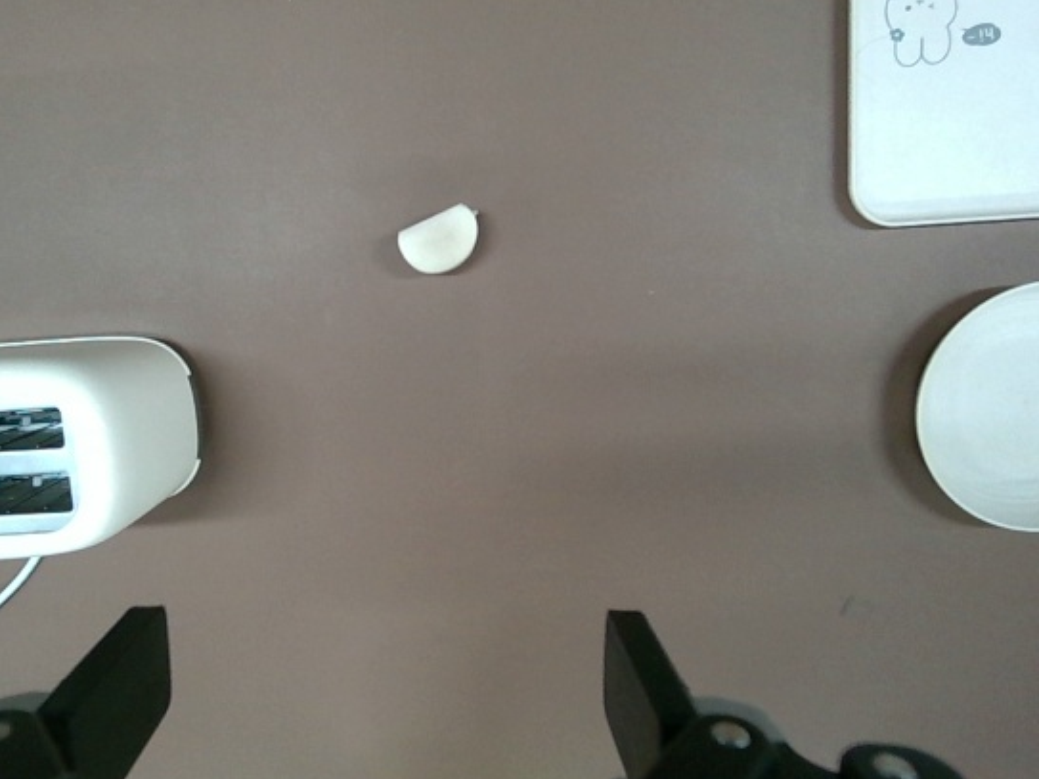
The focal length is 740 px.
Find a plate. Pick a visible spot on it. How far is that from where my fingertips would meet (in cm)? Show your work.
Where the fingertips would meet: at (386, 654), depth: about 16.4 cm
Plate: at (976, 402), depth: about 59.4 cm
Forward = object depth - fingertip depth = 59.4 - 16.4 = 43.0 cm
Right of the fingertips: about 45.0 cm
Down from the fingertips: about -3.9 cm
Distance = sqrt(forward^2 + right^2 + down^2) = sqrt(43.0^2 + 45.0^2 + (-3.9)^2) = 62.4 cm
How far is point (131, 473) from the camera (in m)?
0.49
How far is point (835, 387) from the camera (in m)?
0.60
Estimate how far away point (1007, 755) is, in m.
0.63
